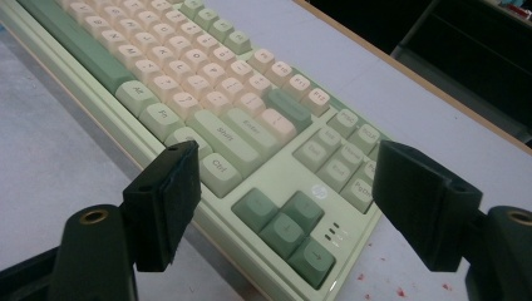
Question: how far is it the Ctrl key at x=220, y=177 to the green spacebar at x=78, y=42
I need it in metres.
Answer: 0.132 m

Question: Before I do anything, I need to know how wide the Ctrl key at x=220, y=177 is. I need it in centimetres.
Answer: 2.2 cm

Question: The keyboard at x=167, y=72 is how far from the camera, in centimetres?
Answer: 18.7 cm

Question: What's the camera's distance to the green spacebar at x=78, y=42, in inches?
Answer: 6.9 in

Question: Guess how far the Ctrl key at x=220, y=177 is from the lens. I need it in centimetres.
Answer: 14.3 cm

